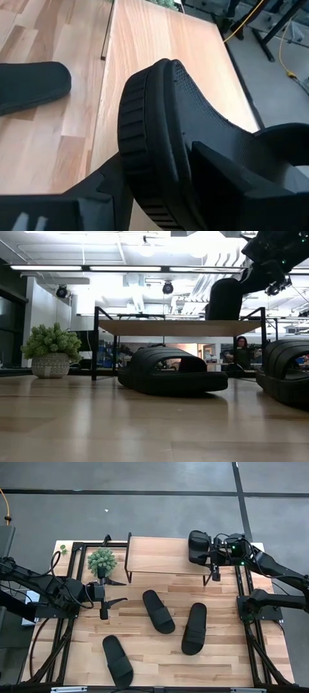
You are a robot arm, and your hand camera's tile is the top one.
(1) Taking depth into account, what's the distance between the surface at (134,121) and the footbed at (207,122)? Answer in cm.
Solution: 6.6
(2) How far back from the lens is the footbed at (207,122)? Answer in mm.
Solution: 136
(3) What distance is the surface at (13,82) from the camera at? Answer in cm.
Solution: 30.9
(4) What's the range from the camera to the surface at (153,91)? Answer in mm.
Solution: 89
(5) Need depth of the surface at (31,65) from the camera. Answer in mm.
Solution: 338
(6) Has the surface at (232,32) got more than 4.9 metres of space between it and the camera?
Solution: no
